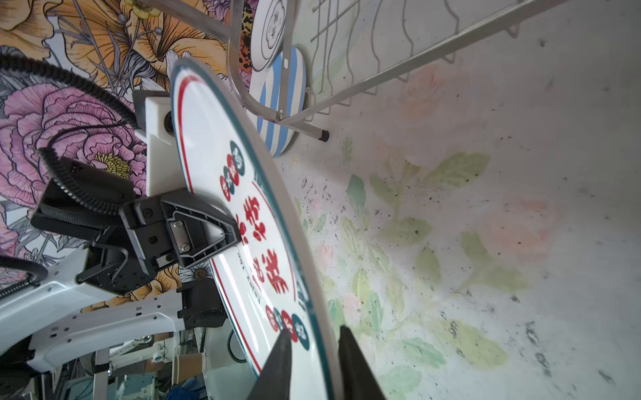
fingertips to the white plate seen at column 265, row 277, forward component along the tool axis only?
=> approximately 40 millimetres
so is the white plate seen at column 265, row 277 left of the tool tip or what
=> yes
